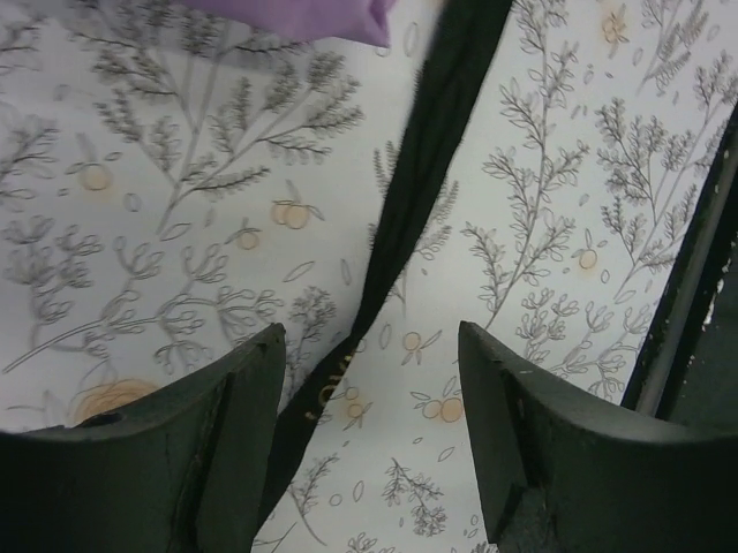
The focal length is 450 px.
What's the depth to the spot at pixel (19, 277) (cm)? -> Somewhere near 15.7 centimeters.
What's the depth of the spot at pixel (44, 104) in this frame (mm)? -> I'd say 145 millimeters.
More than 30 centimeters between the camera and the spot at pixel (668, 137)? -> no
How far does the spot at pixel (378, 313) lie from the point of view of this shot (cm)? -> It's 19.1 centimeters away.
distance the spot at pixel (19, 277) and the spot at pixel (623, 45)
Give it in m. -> Straight line: 0.247 meters.
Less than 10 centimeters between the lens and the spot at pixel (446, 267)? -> no
